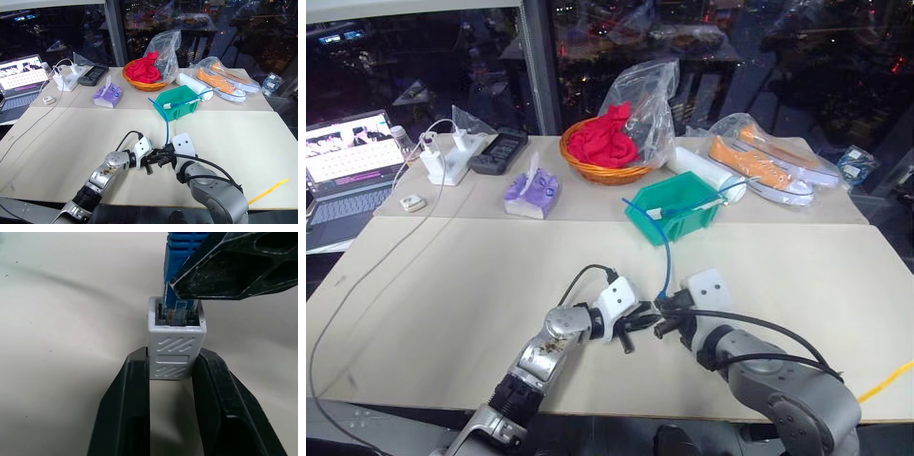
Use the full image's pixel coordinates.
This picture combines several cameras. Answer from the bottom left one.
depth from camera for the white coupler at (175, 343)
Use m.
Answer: 0.081 m
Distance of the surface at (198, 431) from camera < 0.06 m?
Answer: nope
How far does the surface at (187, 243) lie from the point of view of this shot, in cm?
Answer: 6.4 cm
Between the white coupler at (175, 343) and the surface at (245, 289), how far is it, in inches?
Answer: 1.2 in
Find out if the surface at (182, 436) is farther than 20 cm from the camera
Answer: nope
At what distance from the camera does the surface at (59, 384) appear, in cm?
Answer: 10.1 cm
